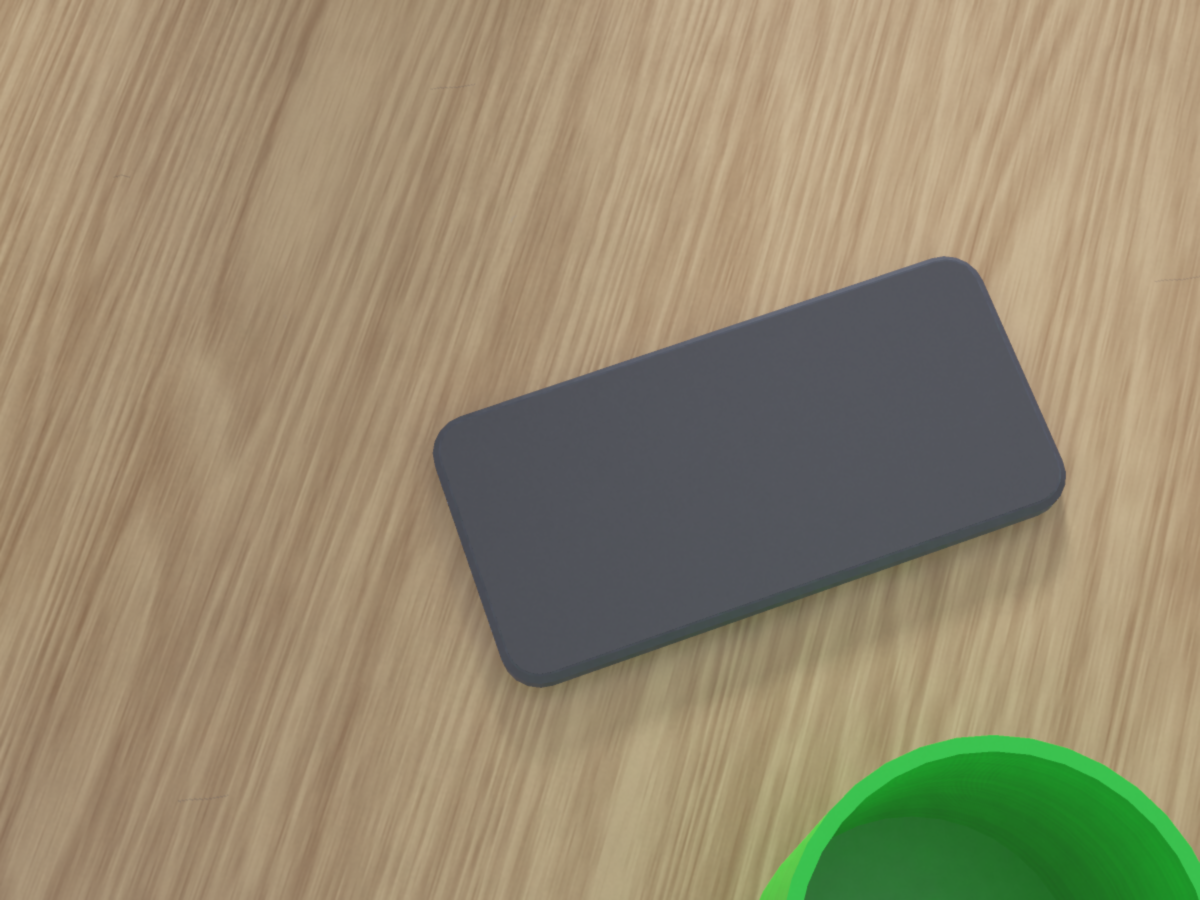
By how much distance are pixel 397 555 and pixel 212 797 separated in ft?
0.234

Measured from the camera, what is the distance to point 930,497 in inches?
18.58

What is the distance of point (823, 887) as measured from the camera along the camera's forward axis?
0.449 meters

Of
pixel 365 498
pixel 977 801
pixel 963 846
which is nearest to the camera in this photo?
pixel 977 801

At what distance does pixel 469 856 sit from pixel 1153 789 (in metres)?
0.160

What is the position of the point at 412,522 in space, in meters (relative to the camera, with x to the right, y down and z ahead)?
(-0.046, 0.018, 0.479)

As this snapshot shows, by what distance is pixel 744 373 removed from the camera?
48.1cm

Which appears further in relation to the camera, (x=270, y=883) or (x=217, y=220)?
(x=217, y=220)

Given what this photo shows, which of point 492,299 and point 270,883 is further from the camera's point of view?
point 492,299

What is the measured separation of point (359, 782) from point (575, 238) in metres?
0.146

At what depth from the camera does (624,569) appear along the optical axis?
0.467 m

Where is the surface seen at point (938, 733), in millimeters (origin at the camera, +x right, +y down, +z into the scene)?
(80, 67, 464)

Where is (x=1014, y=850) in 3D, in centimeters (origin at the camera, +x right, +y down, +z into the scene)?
(9.4, 9.1, 44.9)

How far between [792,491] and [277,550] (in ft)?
0.410

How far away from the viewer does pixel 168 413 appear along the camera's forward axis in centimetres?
48.8

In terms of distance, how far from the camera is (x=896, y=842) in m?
0.452

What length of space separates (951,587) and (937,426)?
3.9cm

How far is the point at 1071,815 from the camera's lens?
390mm

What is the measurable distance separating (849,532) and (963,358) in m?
0.053

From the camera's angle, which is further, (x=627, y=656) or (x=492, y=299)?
(x=492, y=299)

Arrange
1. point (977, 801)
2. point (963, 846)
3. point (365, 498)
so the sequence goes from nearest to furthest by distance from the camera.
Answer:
point (977, 801), point (963, 846), point (365, 498)

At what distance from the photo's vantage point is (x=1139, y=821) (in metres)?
0.359

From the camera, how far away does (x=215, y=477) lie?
483 millimetres
